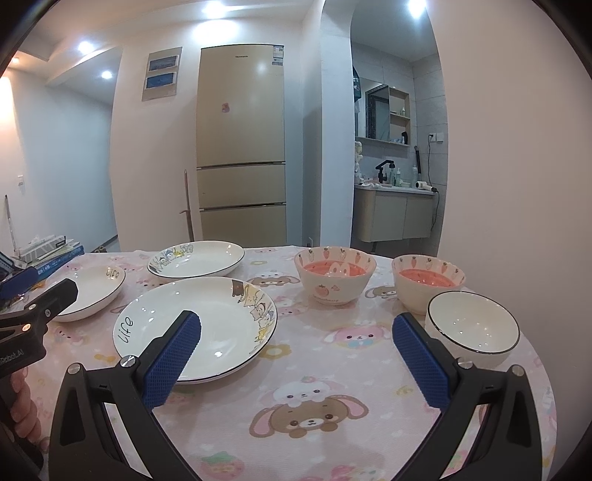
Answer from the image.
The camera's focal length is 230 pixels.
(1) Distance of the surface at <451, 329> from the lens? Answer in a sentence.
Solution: From where the picture was taken, the surface at <451, 329> is about 193 mm away.
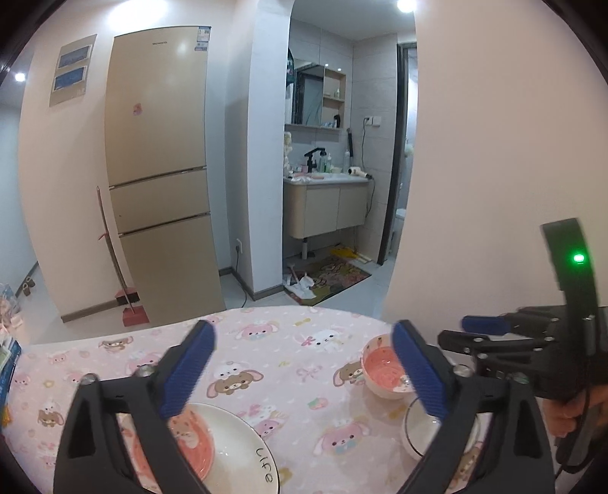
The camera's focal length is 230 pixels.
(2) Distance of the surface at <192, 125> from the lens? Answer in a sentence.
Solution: From where the picture was taken, the surface at <192, 125> is about 903 mm away.
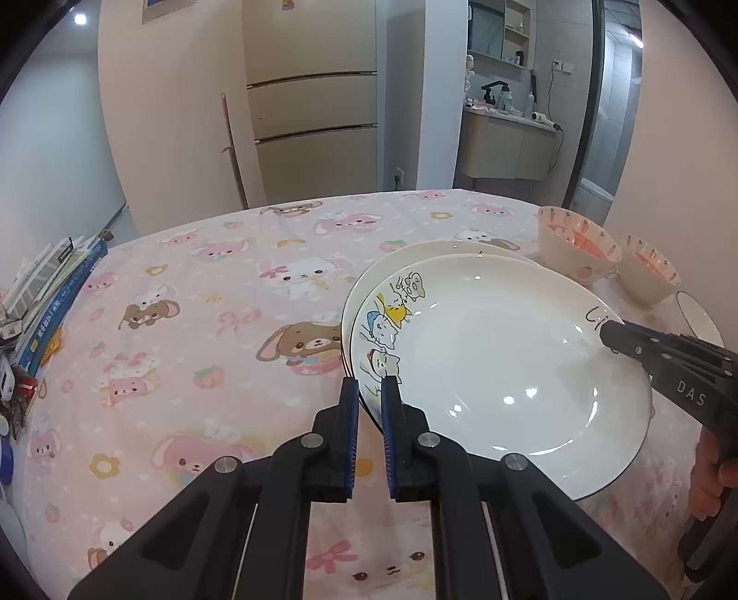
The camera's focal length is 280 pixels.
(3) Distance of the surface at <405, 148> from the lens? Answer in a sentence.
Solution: From where the picture was taken, the surface at <405, 148> is about 1359 mm away.
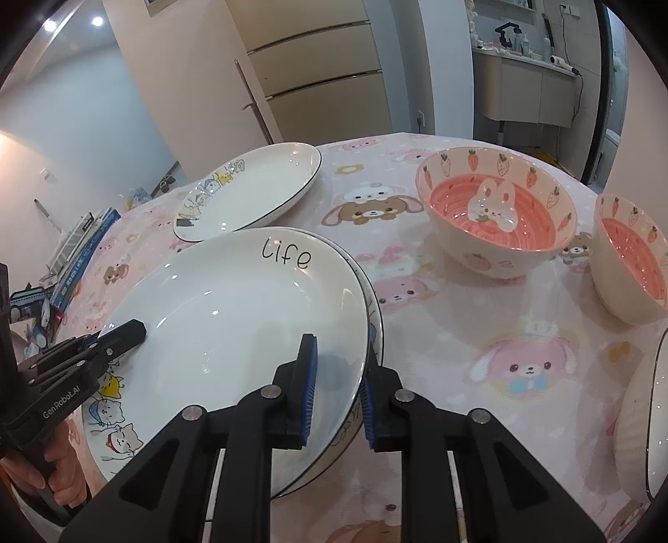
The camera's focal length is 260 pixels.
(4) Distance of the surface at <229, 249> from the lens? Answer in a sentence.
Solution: From where the picture was taken, the surface at <229, 249> is about 193 mm away.
